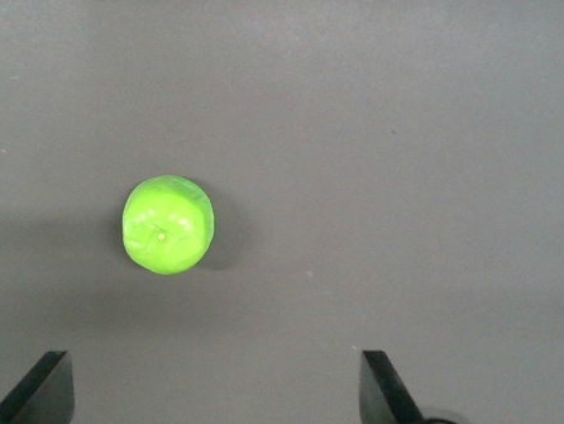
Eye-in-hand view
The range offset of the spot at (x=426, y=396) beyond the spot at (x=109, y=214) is 6.9 cm.
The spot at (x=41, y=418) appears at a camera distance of 12.6 cm.
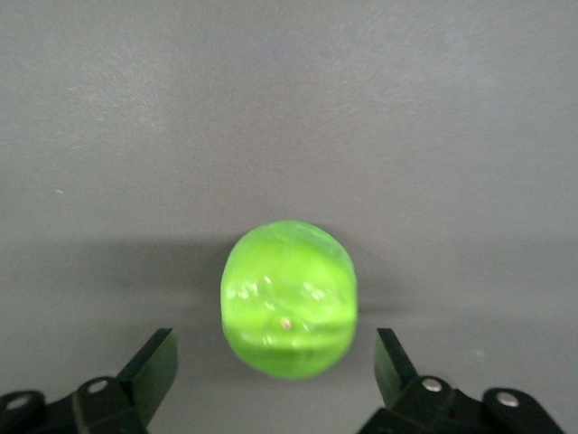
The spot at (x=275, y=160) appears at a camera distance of 20.7 cm.
